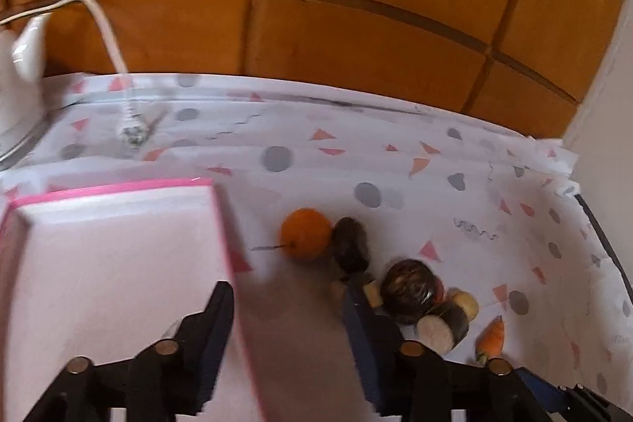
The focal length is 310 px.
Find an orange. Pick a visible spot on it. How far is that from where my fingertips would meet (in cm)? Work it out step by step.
Where the fingertips would meet: pixel (286, 288), depth ~ 13.1 cm
Orange: pixel (304, 239), depth ~ 21.5 cm
Ahead = object depth - fingertip depth = 21.5 - 13.1 = 8.4 cm
Right of the fingertips ~ 1.3 cm
Down from the fingertips ~ -1.2 cm
Distance = sqrt(ahead**2 + right**2 + down**2) = sqrt(8.4**2 + 1.3**2 + (-1.2)**2) = 8.6 cm
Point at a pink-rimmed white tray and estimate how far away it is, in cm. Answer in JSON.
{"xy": [92, 271], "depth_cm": 18.7}
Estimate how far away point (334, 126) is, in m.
0.366
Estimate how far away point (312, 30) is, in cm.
35.6
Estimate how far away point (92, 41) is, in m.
0.308
